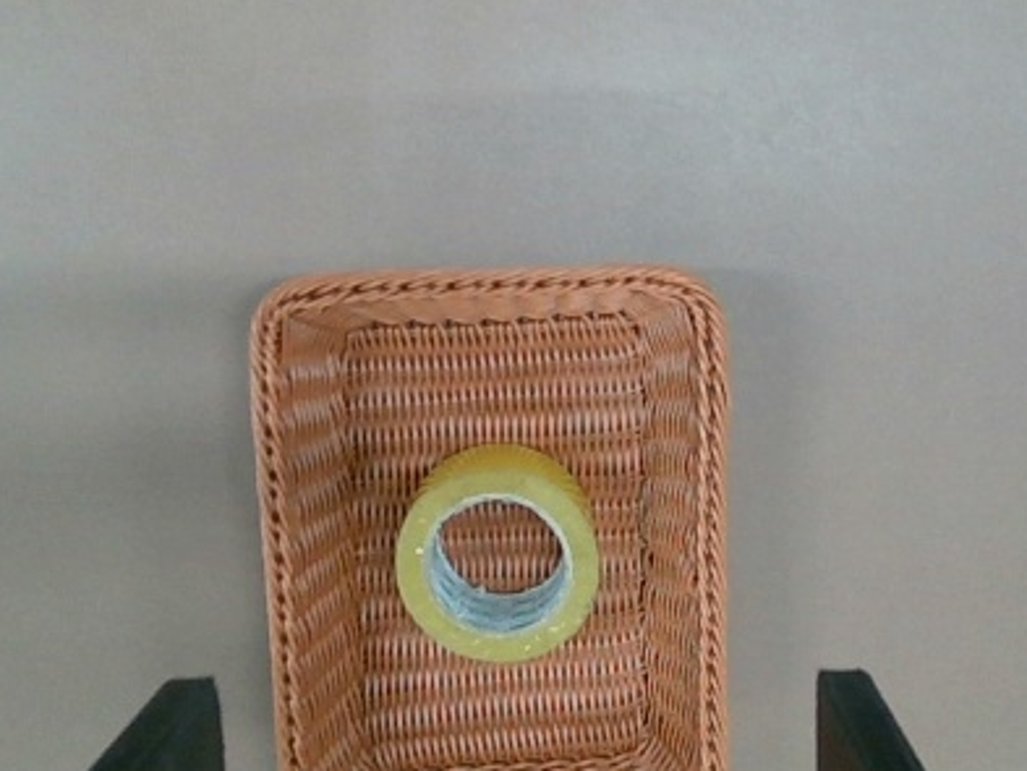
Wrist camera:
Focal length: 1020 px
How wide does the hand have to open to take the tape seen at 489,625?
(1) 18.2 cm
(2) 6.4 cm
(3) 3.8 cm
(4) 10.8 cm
4
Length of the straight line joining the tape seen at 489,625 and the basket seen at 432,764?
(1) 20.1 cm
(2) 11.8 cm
2
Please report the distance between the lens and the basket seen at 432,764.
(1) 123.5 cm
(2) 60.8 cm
2
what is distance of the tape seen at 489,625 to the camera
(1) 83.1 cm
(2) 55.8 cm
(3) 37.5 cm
2
